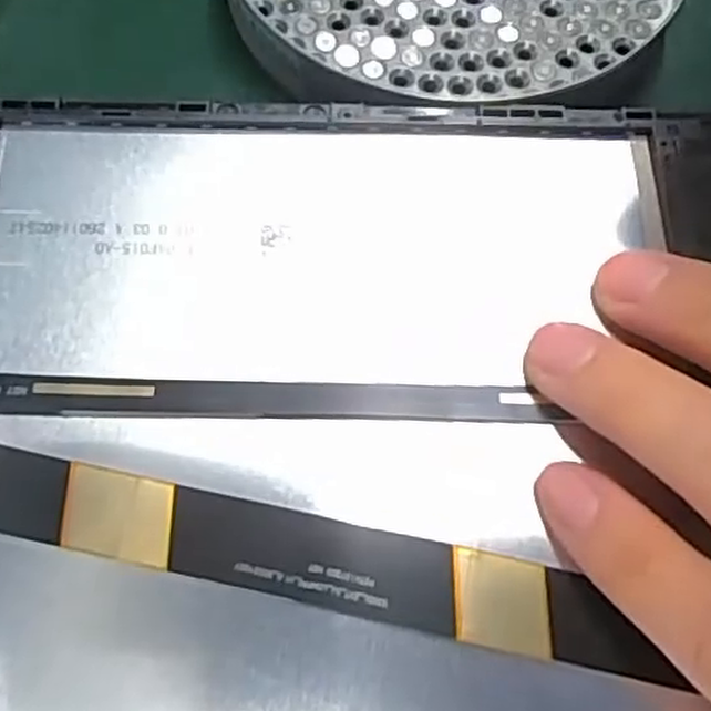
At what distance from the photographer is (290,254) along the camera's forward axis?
0.527 feet

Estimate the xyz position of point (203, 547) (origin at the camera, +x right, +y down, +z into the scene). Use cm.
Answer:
(-2.5, 3.1, 13.8)

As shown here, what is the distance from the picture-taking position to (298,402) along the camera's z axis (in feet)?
0.481

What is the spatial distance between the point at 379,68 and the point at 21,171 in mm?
82

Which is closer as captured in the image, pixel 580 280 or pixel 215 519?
pixel 215 519

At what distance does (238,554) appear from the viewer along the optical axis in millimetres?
138

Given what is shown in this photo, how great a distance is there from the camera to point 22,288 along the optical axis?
0.151 m

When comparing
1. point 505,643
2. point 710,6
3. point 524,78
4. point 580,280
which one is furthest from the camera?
point 710,6

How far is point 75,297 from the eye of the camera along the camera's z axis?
15.2 centimetres

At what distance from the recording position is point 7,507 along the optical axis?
13.9 centimetres

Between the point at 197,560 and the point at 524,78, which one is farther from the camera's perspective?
the point at 524,78

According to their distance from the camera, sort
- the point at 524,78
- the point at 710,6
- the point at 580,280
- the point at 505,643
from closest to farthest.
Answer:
the point at 505,643
the point at 580,280
the point at 524,78
the point at 710,6

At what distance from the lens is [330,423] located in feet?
0.477

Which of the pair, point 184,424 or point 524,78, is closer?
point 184,424

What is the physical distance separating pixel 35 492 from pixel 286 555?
4.3cm

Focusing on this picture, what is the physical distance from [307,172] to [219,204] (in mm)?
19

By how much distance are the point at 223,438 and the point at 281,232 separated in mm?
43

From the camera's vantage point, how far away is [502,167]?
0.553 feet

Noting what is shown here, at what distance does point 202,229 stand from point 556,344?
0.069m

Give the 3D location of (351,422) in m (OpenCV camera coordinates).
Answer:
(-0.001, 0.011, 0.146)

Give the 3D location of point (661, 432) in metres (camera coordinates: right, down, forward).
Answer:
(0.046, 0.011, 0.130)

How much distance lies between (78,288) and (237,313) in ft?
0.097

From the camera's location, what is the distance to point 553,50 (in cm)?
19.2
